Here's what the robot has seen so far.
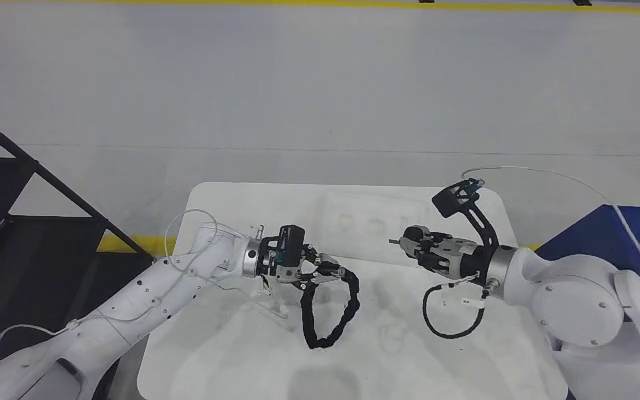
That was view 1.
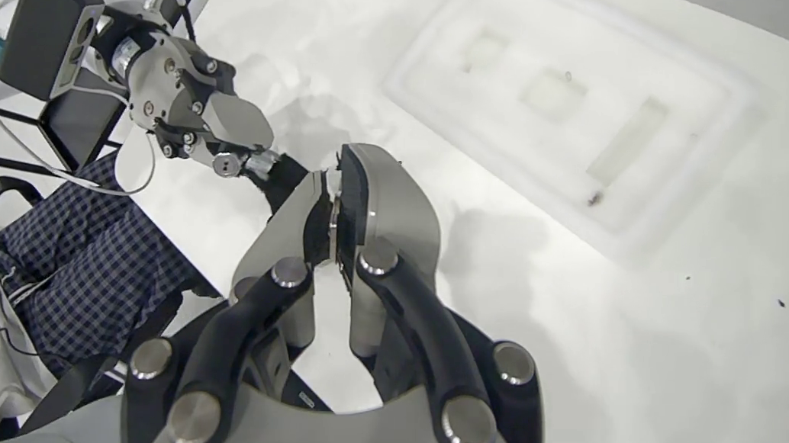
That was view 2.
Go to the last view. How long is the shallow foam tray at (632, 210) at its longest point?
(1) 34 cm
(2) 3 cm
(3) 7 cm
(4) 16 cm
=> (1) 34 cm
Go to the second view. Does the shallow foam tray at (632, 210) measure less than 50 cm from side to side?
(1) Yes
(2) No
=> (1) Yes
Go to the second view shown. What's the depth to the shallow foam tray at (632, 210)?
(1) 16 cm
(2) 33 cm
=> (2) 33 cm
